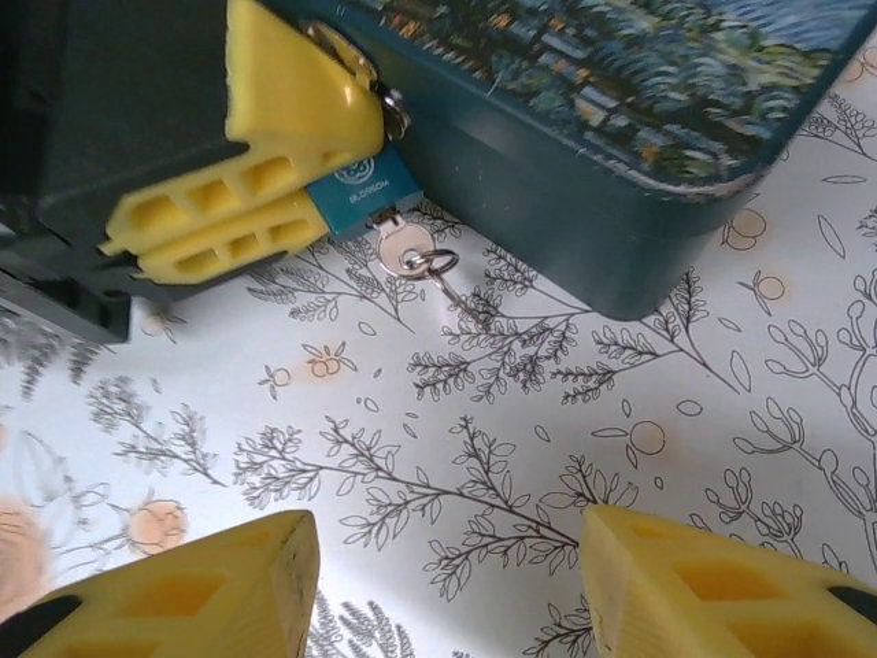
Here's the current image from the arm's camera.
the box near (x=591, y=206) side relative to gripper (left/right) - right
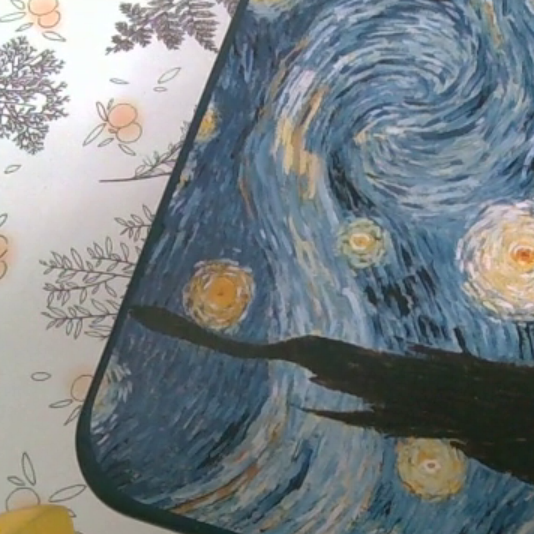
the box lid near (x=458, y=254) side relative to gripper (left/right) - right
